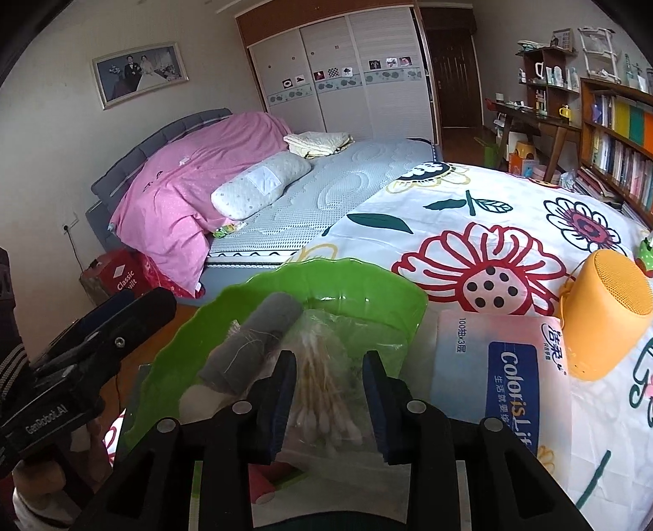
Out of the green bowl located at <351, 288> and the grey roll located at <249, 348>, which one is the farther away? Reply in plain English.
Between the green bowl located at <351, 288> and the grey roll located at <249, 348>, the greater distance from the camera belongs to the green bowl.
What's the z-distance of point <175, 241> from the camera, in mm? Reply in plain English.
From the lens, point <175, 241> is about 1115 mm away.
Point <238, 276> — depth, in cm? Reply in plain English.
From the lens, point <238, 276> is about 115 cm away.
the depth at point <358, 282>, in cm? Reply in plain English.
Point <358, 282> sits 21 cm from the camera.
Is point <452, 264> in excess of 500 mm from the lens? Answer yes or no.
no
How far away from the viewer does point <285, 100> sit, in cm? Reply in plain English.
The camera is separated from point <285, 100> by 313 cm.
